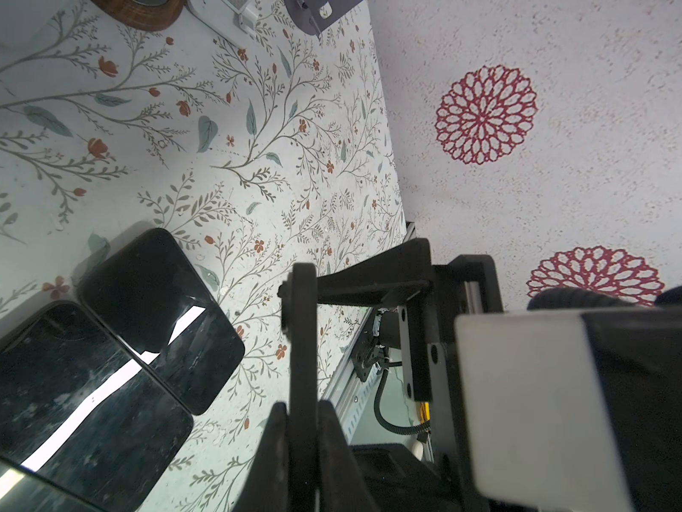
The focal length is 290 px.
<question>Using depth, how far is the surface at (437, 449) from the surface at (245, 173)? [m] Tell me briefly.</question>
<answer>Around 0.261 metres, point to point.</answer>
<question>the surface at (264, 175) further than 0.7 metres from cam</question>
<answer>No</answer>
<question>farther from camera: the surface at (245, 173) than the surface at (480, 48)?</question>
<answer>No</answer>
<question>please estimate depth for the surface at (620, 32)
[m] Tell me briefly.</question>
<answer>Looks like 0.488 metres.</answer>
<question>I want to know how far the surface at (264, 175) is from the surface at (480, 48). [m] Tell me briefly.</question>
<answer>Estimated: 0.492 metres.</answer>
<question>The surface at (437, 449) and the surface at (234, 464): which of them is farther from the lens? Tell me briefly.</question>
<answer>I'd go with the surface at (234, 464).</answer>
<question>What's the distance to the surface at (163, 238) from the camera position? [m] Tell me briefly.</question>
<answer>Roughly 0.203 metres from the viewpoint.</answer>
